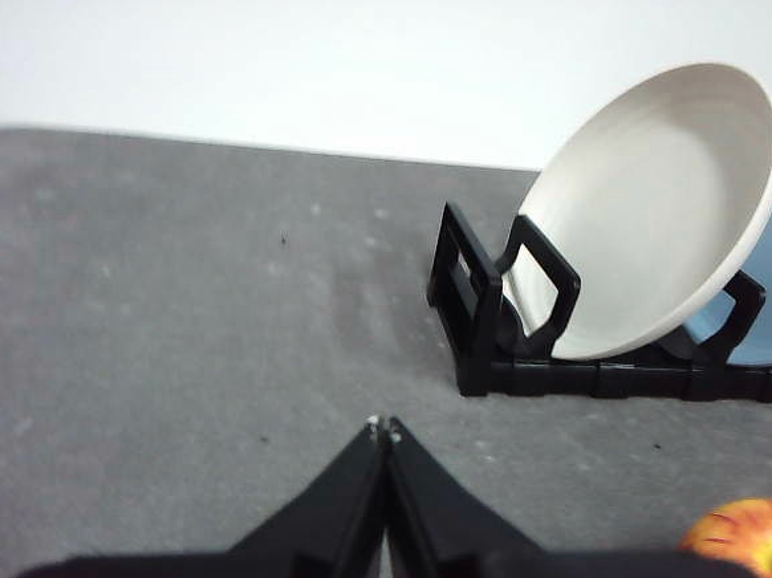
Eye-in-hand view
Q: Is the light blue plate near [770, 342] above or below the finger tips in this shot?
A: In the shot, the light blue plate near [770, 342] is above the finger tips.
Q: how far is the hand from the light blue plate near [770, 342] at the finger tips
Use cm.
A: It measures 34.3 cm.
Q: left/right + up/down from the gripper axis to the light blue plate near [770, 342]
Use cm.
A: It's 24.0 cm right and 7.6 cm down in the gripper's frame.
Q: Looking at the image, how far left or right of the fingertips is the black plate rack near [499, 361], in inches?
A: That's 2.7 in right.
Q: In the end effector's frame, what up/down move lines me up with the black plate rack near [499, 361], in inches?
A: The TCP, moving up or down in the gripper's frame to center on the black plate rack near [499, 361], needs to go 3.1 in down.
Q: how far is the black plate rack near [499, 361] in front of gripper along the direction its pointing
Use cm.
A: It's 21.3 cm.
